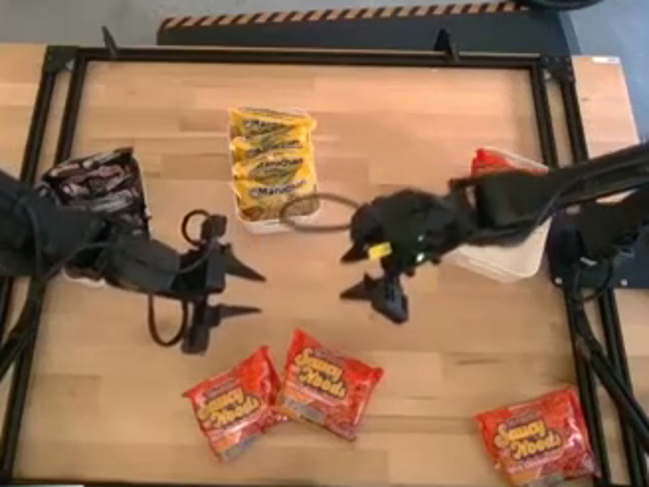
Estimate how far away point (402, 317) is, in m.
0.769
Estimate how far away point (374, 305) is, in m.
0.760
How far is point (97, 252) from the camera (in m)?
0.772
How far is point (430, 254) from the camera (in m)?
0.782
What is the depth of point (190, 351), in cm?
78.4
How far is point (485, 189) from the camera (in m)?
0.729
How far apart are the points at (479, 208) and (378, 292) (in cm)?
15.6
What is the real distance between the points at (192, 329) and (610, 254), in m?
0.602
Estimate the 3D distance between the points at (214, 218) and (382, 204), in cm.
23.1
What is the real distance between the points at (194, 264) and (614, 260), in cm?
60.6
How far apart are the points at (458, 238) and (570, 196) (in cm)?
13.6
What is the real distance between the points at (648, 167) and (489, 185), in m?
0.163
